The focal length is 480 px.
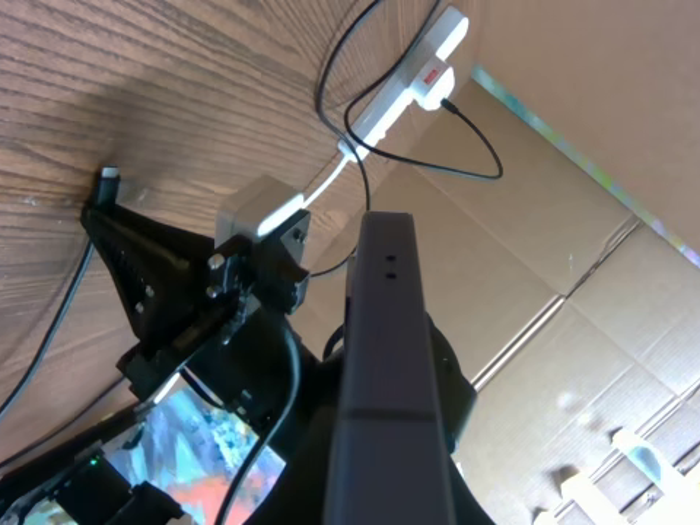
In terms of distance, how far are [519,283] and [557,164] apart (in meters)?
0.26

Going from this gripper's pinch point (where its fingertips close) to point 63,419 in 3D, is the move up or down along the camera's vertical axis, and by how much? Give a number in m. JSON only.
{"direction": "down", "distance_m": 0.125}

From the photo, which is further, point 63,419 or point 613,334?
point 613,334

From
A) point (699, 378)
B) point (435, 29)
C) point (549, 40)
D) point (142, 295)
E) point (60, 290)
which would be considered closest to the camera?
point (142, 295)

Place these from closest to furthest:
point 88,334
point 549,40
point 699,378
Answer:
point 88,334 → point 549,40 → point 699,378

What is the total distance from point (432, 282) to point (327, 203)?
374mm

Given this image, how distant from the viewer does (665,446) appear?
3.129 ft

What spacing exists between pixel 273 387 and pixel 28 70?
180 mm

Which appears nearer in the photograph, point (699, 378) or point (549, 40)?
point (549, 40)

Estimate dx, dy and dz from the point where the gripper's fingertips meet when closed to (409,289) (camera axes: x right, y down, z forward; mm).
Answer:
(12, -28, 0)

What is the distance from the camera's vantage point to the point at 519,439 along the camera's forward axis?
1.01 metres

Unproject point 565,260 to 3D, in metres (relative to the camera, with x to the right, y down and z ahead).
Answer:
(0.446, -0.004, 0.974)

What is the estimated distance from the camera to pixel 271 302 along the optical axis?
0.24m

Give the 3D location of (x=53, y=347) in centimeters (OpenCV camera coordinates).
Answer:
(-22.4, 6.5, 35.8)

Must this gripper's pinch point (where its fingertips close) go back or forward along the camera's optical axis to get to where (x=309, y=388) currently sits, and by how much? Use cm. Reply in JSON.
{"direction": "forward", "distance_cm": 16.6}

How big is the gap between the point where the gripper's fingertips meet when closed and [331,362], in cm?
15.9

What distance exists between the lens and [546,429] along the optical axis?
3.272 feet

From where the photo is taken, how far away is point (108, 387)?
52.4 cm

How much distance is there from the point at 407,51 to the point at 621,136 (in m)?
0.40

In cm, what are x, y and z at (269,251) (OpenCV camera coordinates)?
(-3.7, -0.5, 21.9)

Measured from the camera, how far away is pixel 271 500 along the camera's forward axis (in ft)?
0.20

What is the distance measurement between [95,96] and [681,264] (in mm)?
1061

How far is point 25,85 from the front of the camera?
0.614 ft

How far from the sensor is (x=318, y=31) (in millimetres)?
340

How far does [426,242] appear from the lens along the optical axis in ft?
3.35

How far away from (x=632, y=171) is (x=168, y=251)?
80.4 centimetres

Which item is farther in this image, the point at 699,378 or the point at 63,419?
the point at 699,378
